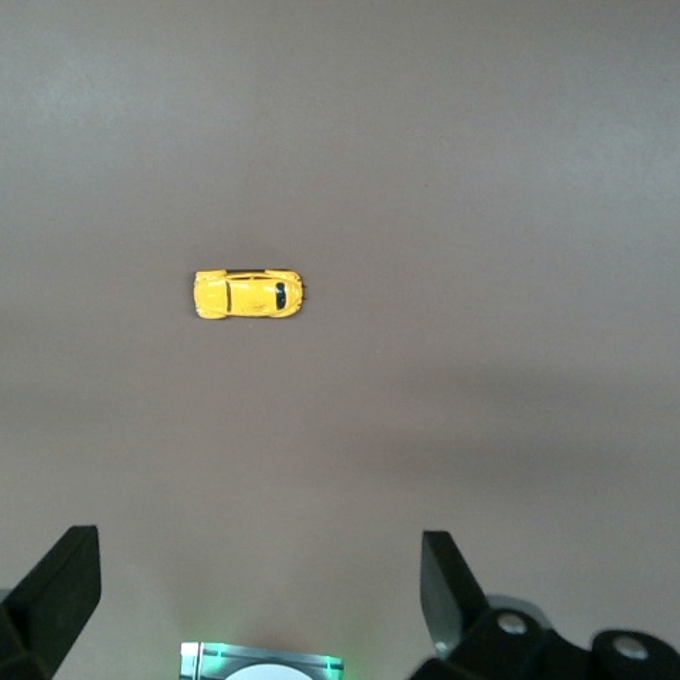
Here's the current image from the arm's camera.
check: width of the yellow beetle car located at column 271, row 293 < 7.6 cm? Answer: Yes.
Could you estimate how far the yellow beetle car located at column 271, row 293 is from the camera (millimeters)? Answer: 519 mm, roughly.
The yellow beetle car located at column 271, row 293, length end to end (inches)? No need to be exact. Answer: Probably 4 in.
